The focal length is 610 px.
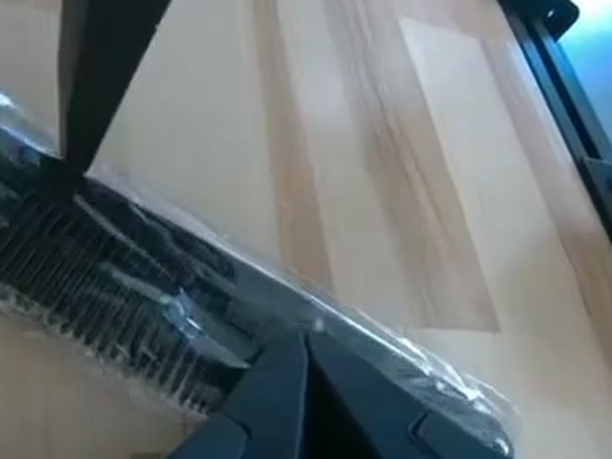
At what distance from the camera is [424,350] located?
0.167 meters

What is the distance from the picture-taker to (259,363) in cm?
8.9

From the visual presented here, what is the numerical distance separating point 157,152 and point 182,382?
0.210ft

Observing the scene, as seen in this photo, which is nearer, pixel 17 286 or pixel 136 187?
pixel 17 286

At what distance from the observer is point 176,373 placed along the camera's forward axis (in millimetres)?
131

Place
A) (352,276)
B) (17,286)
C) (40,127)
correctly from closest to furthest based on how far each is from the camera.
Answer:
1. (17,286)
2. (40,127)
3. (352,276)

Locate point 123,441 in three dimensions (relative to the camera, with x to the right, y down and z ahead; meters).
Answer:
(-0.037, 0.043, 0.120)

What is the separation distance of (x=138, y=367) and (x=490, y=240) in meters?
0.124

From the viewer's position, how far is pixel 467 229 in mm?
202

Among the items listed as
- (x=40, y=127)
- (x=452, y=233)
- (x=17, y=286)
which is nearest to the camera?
(x=17, y=286)

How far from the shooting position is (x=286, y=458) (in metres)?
0.063

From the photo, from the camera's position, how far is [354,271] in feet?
0.564

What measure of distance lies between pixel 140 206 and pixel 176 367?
0.040 metres

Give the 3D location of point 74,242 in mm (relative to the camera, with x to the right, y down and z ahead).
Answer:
(-52, 3, 134)

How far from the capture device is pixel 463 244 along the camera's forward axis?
0.198m

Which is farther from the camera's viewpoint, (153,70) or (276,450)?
(153,70)

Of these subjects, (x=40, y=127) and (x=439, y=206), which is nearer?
(x=40, y=127)

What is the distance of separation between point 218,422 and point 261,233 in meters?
0.096

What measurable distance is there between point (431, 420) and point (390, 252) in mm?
110

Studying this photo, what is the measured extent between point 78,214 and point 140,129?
3.5 centimetres

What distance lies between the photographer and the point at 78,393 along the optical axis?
12.1cm

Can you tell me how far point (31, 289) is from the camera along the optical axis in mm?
125

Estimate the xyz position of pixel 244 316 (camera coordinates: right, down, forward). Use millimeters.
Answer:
(-15, 21, 144)
